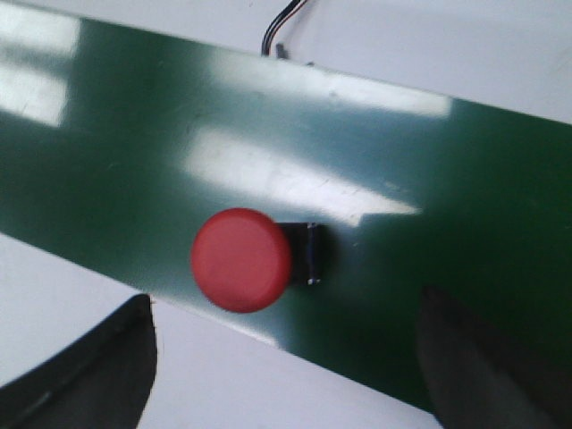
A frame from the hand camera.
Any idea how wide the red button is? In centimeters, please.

3.3 cm

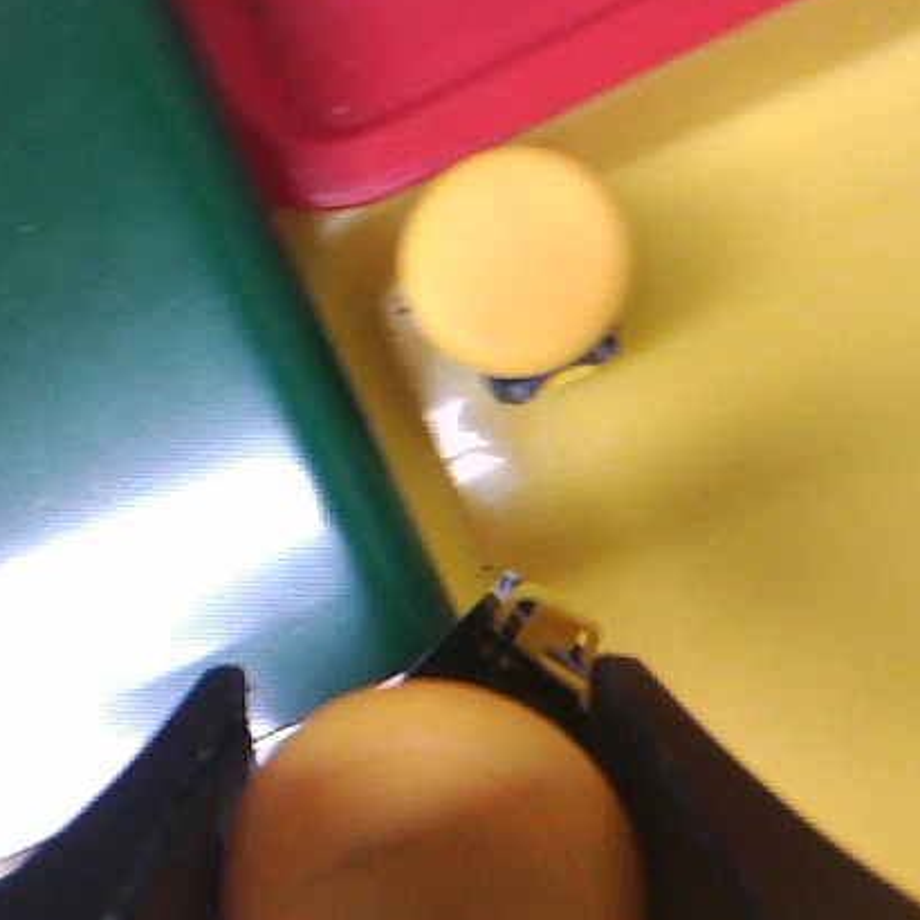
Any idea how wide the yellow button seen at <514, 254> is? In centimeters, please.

3.8 cm

